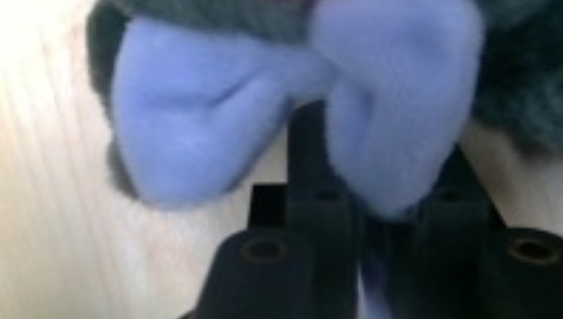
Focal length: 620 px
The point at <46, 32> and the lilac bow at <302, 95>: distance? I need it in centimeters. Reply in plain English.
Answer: Measured in 3D, the distance from the point at <46, 32> to the lilac bow at <302, 95> is 7.8 centimeters.
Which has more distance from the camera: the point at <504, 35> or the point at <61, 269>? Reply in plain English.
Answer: Of the point at <61, 269> and the point at <504, 35>, the one farther from the camera is the point at <61, 269>.
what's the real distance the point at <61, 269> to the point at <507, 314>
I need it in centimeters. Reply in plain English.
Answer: The estimated distance from the point at <507, 314> to the point at <61, 269> is 9.9 centimeters.
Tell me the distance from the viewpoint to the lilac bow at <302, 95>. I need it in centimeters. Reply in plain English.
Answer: In this image, the depth of the lilac bow at <302, 95> is roughly 6.1 centimeters.
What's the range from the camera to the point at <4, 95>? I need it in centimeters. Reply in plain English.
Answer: In this image, the depth of the point at <4, 95> is roughly 12.5 centimeters.
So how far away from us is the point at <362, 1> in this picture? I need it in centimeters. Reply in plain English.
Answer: Seen from the camera, the point at <362, 1> lies at a depth of 6.2 centimeters.
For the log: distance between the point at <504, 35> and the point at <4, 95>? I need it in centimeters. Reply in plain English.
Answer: The Euclidean distance from the point at <504, 35> to the point at <4, 95> measures 9.9 centimeters.
